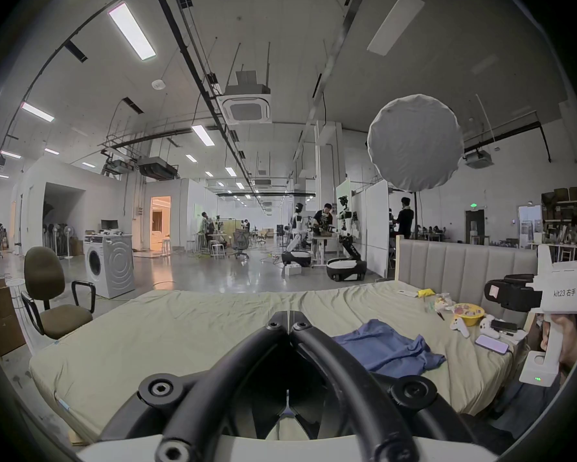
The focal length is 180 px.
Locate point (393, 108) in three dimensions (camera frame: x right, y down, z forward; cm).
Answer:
(76.9, -89.8, 100.7)

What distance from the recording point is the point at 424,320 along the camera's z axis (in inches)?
26.20

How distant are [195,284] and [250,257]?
9.553 ft

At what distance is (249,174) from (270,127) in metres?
2.360

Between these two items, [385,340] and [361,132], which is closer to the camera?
[385,340]

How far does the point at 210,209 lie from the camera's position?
24.319 ft

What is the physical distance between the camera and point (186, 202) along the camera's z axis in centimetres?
659.8

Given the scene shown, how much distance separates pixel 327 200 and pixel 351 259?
11.435 feet

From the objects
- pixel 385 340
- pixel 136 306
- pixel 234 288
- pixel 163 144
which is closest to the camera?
pixel 385 340

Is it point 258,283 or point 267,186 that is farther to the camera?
point 267,186

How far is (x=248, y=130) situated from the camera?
688.5cm

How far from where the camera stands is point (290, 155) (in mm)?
8240

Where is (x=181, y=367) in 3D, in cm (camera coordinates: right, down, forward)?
(-34.4, 43.9, 41.9)

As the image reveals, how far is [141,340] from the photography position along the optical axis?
0.494 metres

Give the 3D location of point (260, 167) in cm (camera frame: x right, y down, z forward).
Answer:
(-131.3, -304.4, 837.3)

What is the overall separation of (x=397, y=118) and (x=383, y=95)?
527.1cm

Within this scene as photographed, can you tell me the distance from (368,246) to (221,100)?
162.25 inches

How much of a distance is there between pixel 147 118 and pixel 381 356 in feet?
27.759

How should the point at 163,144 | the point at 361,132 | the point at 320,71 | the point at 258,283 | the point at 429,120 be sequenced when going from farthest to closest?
the point at 361,132 > the point at 163,144 > the point at 320,71 > the point at 258,283 > the point at 429,120

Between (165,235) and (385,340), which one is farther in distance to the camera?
(165,235)

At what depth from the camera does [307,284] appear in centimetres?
305.2

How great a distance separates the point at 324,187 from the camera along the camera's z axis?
641.9 cm

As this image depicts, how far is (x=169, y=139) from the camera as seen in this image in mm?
5932
